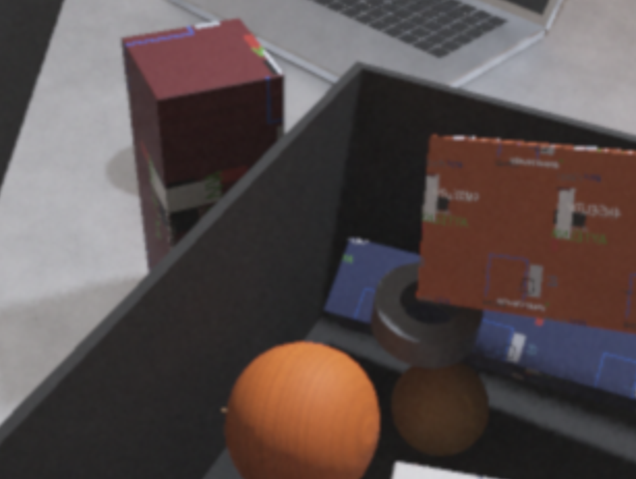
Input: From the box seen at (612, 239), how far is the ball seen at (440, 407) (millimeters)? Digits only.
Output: 149
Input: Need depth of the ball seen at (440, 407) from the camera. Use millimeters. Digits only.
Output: 556
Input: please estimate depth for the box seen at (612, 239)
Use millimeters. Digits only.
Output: 463
